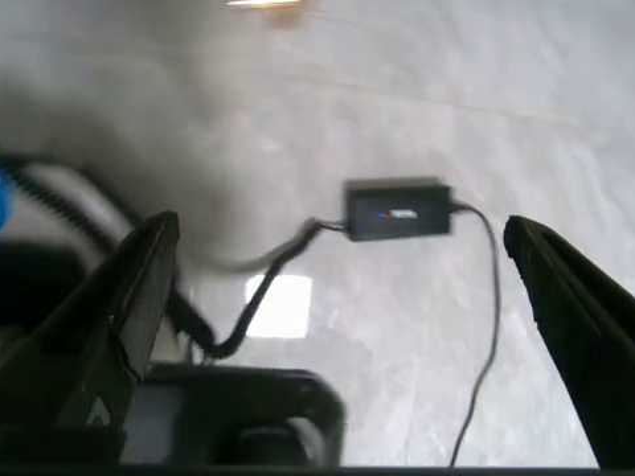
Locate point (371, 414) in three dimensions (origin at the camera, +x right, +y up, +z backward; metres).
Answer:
(0.110, -0.366, -0.897)

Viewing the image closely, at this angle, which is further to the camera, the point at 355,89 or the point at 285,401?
the point at 355,89

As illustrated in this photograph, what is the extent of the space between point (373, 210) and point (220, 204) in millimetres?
273

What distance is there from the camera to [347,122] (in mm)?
792

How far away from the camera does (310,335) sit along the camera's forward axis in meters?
0.839

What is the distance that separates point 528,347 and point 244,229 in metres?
0.678

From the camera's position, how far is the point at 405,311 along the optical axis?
0.877 meters

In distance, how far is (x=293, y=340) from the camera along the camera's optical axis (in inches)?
32.80

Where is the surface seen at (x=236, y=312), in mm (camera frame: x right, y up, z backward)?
(-152, -139, -804)

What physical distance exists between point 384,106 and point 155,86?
15.82 inches

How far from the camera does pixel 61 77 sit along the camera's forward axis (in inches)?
26.72

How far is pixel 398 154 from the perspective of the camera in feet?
2.698

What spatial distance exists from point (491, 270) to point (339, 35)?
1.823 ft

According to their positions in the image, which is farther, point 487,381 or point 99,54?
point 487,381

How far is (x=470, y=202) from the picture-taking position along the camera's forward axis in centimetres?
87.2

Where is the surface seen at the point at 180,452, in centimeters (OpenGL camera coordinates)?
(-10.9, -17.1, -34.1)

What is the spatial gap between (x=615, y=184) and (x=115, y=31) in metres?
1.037

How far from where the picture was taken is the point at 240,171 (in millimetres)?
765

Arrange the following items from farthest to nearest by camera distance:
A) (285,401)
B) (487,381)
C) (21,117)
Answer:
(487,381) > (21,117) > (285,401)

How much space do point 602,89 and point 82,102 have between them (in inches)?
39.55

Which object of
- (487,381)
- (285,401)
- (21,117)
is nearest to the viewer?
(285,401)

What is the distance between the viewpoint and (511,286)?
36.44 inches
